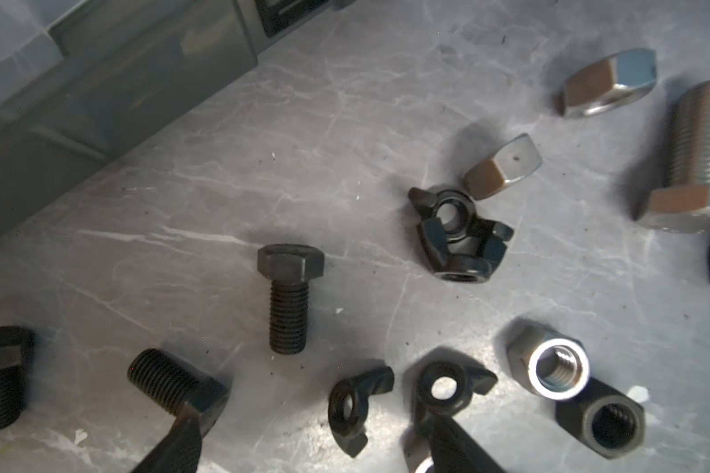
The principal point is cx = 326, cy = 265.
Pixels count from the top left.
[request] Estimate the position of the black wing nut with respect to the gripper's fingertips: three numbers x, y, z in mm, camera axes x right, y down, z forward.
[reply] 16, 1, 24
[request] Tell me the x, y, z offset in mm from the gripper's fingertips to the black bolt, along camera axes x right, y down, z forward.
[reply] -57, -4, 29
